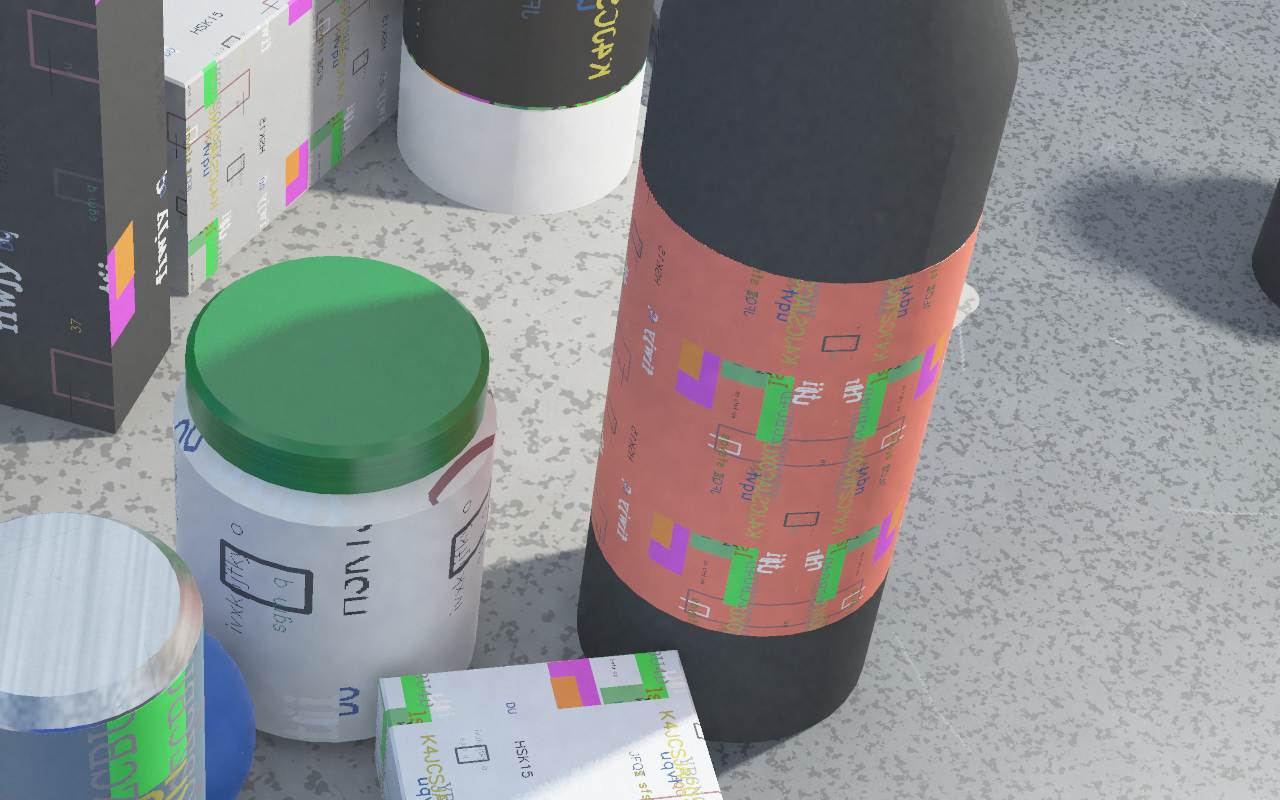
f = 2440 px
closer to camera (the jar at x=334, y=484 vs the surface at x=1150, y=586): The jar at x=334, y=484.
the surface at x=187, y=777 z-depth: 46.1 cm.
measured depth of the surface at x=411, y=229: 74.4 cm.
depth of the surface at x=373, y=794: 58.5 cm.
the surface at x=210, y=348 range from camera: 54.6 cm.
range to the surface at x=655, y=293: 53.4 cm.
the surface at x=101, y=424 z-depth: 66.2 cm.
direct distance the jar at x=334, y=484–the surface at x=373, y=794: 9.2 cm.
